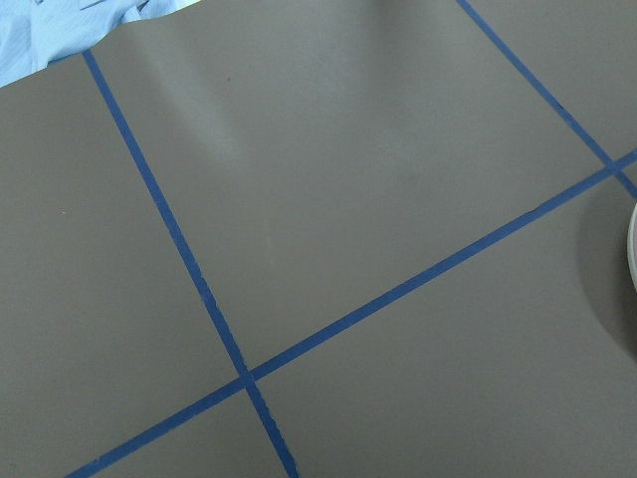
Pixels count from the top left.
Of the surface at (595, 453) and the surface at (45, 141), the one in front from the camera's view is the surface at (595, 453).
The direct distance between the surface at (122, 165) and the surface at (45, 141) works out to 88 mm.
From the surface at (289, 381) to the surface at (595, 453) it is 253 mm.
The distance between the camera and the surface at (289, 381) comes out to 389 mm.
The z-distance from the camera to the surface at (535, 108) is 477 mm.
